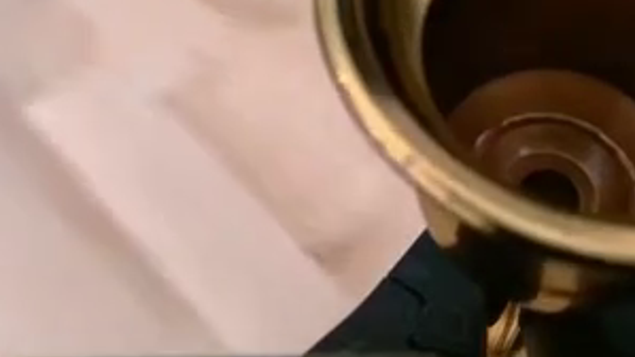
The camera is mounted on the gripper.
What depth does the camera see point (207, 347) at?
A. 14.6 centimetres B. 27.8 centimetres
B. 27.8 centimetres
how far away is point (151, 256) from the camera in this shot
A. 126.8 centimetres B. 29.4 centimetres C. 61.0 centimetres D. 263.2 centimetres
B. 29.4 centimetres
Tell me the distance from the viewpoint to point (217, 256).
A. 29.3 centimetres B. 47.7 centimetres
A. 29.3 centimetres
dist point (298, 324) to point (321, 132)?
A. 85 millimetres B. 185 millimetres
A. 85 millimetres
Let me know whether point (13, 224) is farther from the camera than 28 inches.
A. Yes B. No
B. No
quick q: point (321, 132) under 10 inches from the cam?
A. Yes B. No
B. No
